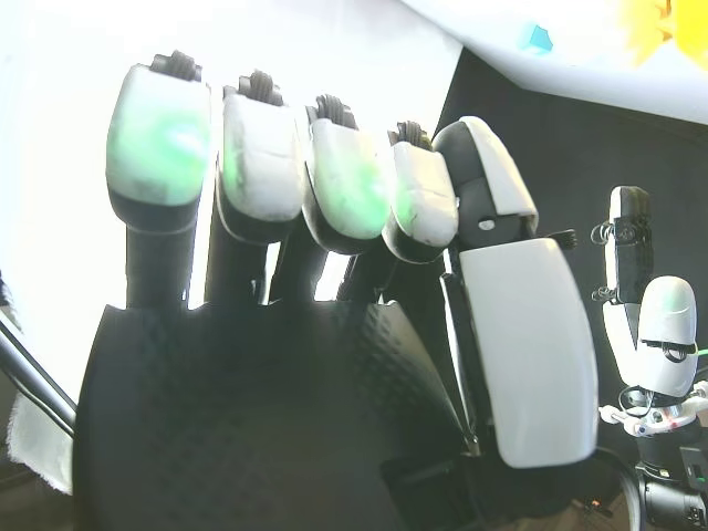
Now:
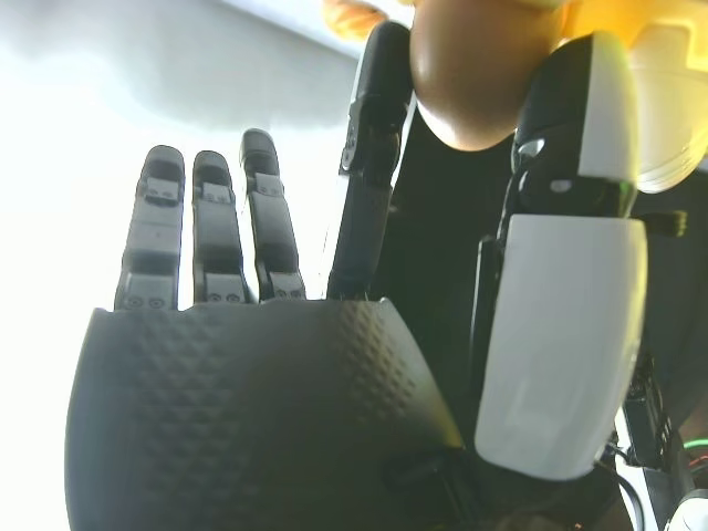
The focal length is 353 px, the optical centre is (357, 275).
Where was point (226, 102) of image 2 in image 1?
[304, 21]
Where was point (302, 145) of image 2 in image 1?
[358, 71]
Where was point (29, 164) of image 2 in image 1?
[166, 38]
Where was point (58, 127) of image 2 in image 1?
[188, 15]
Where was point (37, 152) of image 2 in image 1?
[172, 30]
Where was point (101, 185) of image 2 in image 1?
[209, 66]
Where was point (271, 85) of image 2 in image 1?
[339, 15]
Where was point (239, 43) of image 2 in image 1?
out of view
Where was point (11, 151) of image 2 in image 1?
[156, 25]
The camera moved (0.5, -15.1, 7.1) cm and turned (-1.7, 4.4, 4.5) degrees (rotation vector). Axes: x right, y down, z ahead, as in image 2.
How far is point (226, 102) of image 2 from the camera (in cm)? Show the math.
Match in image 1: (304, 21)
Lens distortion: too large to triangulate
Depth ≈ 33.4 cm
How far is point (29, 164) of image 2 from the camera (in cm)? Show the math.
Match in image 1: (166, 38)
Lens distortion: too large to triangulate
Depth ≈ 24.7 cm
